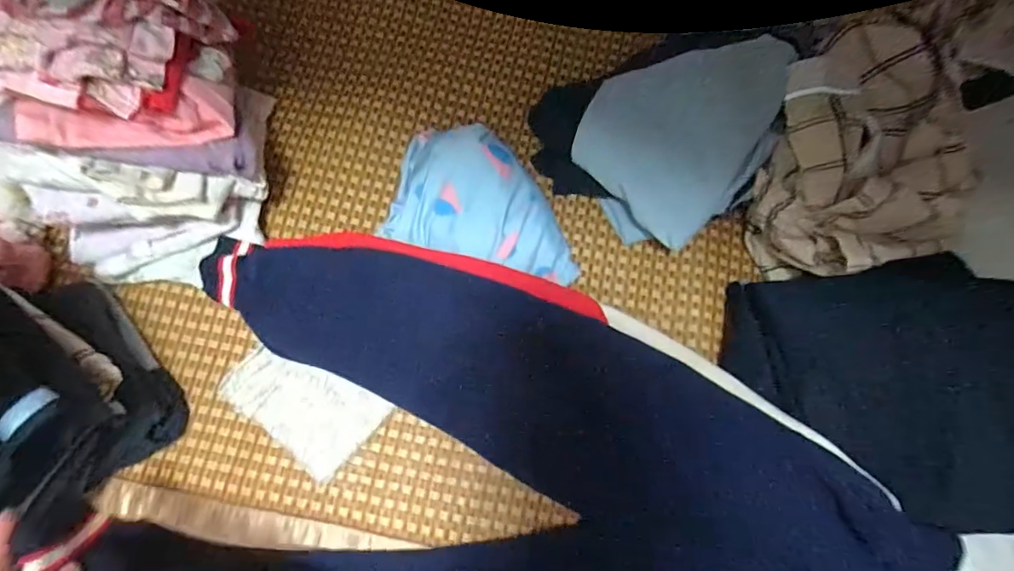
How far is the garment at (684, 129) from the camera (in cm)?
58.9
